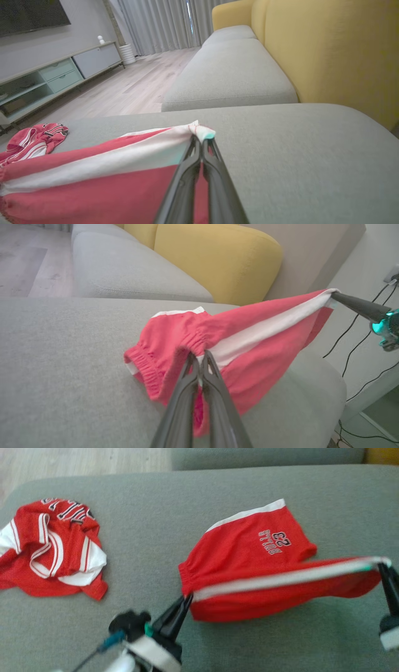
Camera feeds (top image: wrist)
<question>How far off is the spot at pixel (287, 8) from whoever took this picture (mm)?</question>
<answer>716</answer>
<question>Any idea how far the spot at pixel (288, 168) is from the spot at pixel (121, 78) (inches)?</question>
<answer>106.9</answer>
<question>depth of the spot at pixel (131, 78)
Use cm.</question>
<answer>231.6</answer>
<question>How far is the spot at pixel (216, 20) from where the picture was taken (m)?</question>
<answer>2.399</answer>
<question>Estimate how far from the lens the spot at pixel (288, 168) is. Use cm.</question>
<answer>25.6</answer>
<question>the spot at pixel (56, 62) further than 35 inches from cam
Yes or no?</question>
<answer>Yes</answer>
